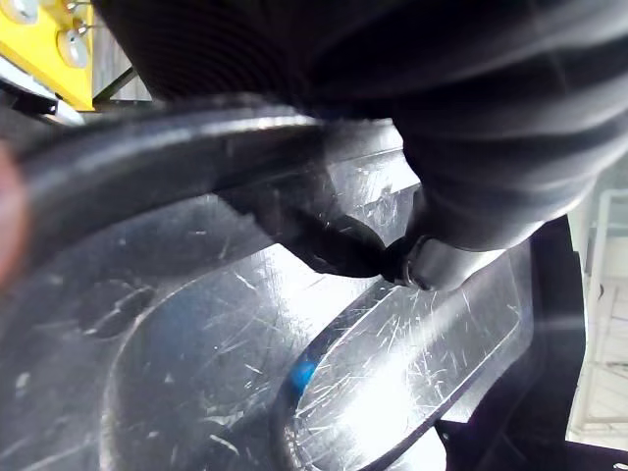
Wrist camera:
From where this photo was taken, how far away is the surface at column 360, row 225? Roughly is fine. Tell me briefly.
=> Around 10 cm.
From where this photo was taken, how far away is the surface at column 397, row 149? Roughly is fine. Answer in a sentence.
=> The depth is 10 cm.
Range to the surface at column 177, row 287? Roughly is fine. Tell me briefly.
=> Depth: 9 cm.
